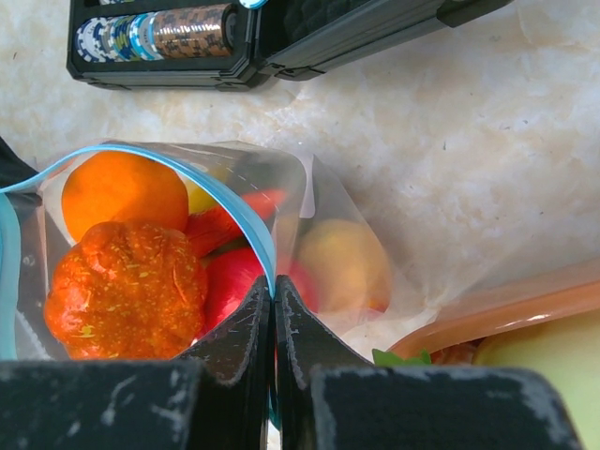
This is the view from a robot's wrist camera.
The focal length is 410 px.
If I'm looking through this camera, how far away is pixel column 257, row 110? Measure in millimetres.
375 mm
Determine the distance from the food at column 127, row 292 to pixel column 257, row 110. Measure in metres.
0.236 m
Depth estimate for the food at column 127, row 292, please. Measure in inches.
7.4 in
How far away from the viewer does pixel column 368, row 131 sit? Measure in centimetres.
33.7 cm
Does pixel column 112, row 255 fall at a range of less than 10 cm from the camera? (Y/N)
N
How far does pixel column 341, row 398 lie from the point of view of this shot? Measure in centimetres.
3.2 cm
